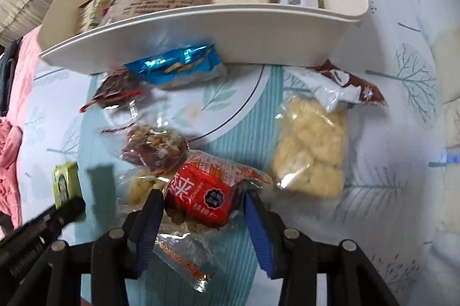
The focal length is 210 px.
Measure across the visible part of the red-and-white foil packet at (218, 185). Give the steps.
Physical size ≈ 4.2 cm
Edge pixels: (200, 221), (231, 161)
Size in the image = sqrt((231 - 200)^2 + (221 - 161)^2) = 68 px
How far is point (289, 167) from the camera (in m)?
0.131
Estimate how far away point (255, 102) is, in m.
0.174
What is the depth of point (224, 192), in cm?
11.5
